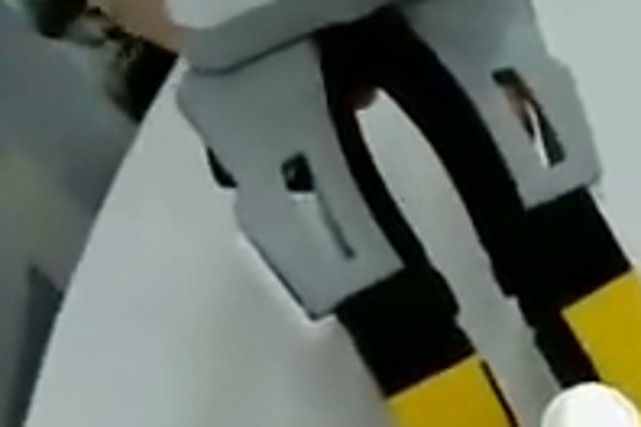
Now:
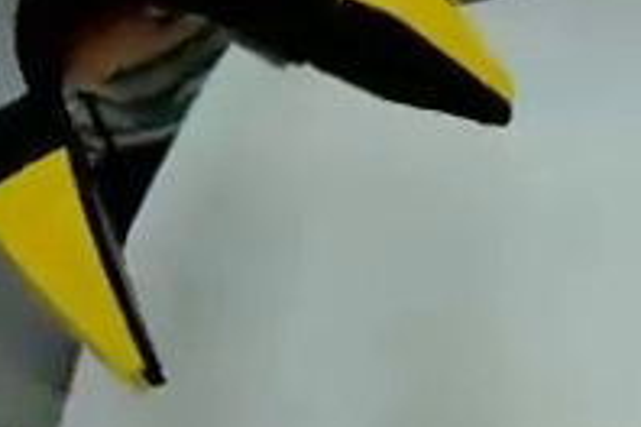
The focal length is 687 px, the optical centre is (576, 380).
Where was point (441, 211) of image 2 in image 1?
hidden
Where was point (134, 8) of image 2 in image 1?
moved
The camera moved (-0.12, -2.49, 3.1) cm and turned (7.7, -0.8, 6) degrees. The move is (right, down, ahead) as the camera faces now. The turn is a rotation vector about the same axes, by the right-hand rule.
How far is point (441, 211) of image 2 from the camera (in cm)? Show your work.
Same point in image 1: hidden, so can't triangulate
Depth ≈ 25.4 cm
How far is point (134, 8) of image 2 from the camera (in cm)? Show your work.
Same point in image 1: it moved, so can't triangulate
Depth ≈ 14.3 cm
